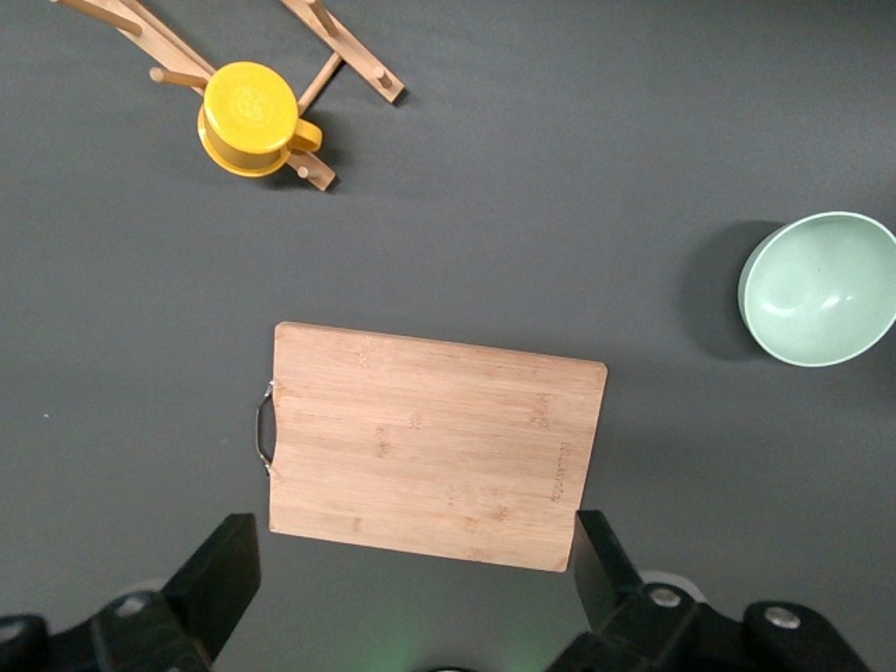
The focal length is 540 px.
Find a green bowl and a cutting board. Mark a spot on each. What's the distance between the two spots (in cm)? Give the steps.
Green bowl: pixel (816, 293), depth ≈ 50.7 cm
Cutting board: pixel (417, 447), depth ≈ 56.4 cm
Gap across the image ≈ 41.0 cm
Depth gap = 56.4 - 50.7 = 5.7 cm
Total distance = sqrt(gap across the image^2 + depth gap^2) = sqrt(41.0^2 + 5.7^2) = 41.4 cm
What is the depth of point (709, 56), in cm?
47.1
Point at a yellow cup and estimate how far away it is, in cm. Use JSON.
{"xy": [249, 126], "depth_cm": 40.1}
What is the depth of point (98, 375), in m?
0.57
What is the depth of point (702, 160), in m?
0.49
